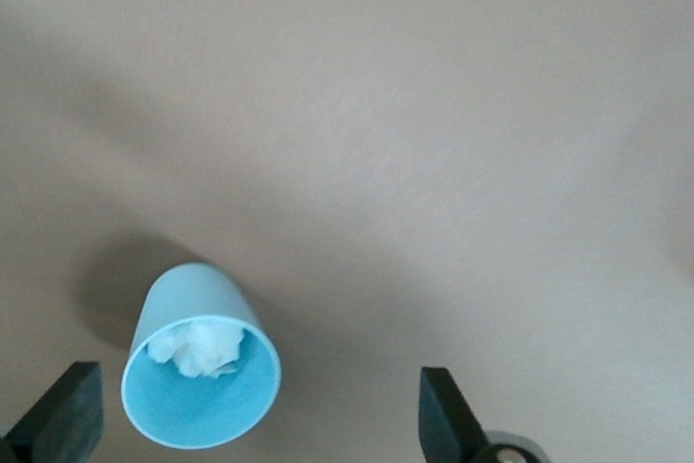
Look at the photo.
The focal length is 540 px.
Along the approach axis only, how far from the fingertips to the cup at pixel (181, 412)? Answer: Close to 0.110 m.
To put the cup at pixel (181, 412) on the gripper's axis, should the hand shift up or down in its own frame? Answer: The gripper should go down.
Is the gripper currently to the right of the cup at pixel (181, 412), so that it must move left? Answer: yes
